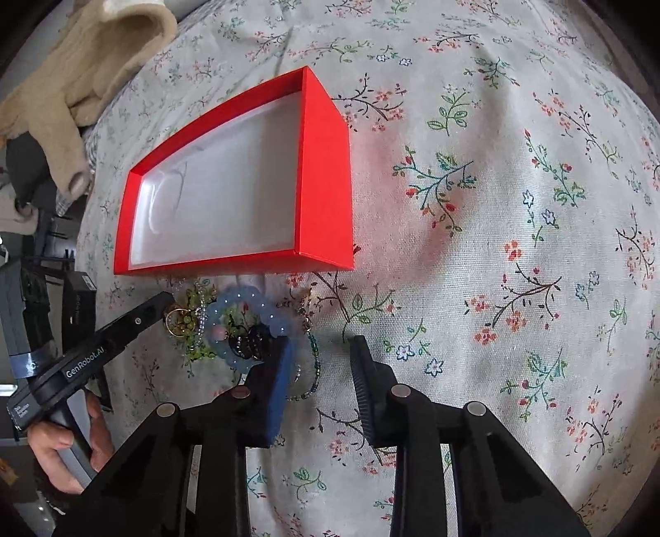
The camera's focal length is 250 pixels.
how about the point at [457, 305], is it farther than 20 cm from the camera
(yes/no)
No
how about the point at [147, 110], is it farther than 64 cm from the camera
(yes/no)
No
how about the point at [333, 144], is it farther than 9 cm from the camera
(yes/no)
Yes
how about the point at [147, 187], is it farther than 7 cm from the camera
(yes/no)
Yes
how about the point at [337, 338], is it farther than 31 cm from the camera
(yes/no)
No
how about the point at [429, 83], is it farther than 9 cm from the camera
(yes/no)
Yes
